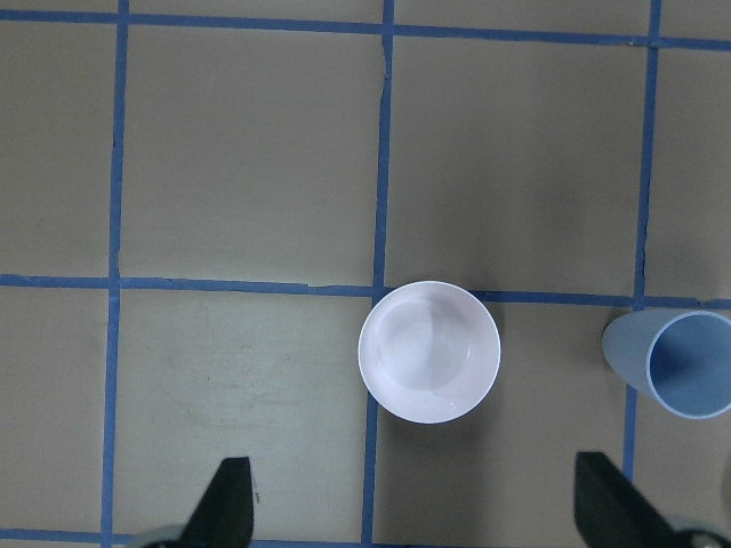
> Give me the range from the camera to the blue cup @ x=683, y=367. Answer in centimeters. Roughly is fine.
about 45 centimeters
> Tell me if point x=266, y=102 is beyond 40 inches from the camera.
no
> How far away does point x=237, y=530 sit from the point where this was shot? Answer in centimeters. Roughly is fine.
about 13 centimeters
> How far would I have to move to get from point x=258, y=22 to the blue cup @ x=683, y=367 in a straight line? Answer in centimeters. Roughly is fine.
about 48 centimeters
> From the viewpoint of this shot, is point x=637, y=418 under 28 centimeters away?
no
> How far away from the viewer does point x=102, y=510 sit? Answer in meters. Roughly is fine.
about 0.49 meters
